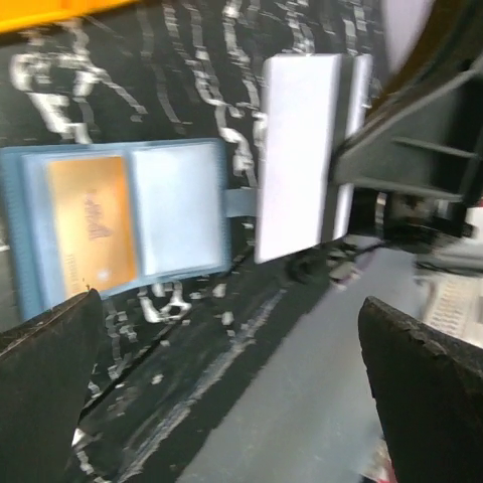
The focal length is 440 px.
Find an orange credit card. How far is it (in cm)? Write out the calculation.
Pixel: (89, 181)
Edge pixels: (84, 159), (104, 290)
Apparent span = √((104 - 84)² + (290 - 159)²) = 133 px
Actual span ≈ 8.5 cm
Distance = focal length · actual span / apparent span = 440 · 8.5 / 133 = 28.1 cm
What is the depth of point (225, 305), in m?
0.41
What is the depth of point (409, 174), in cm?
21.7
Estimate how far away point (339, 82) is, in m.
0.18
